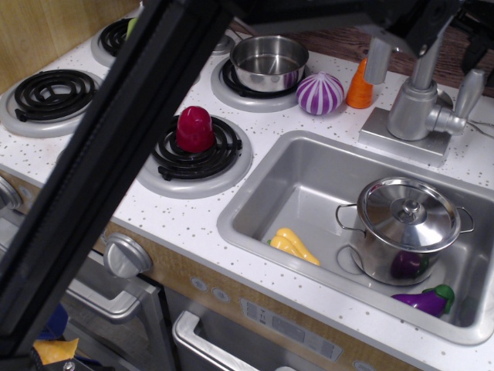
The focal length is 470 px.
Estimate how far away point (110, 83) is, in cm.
16.4
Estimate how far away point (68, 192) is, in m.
0.167
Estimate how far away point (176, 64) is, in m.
0.159
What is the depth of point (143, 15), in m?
0.160
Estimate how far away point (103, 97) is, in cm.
16.5
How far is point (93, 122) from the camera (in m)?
0.166
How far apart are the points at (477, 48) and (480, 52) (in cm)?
0.6
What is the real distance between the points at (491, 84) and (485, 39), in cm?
5.5
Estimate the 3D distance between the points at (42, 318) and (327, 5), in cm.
15.9
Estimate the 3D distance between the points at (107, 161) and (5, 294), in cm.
6.7
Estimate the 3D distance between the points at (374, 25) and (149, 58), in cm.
7.7
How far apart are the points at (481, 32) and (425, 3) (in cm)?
32.6
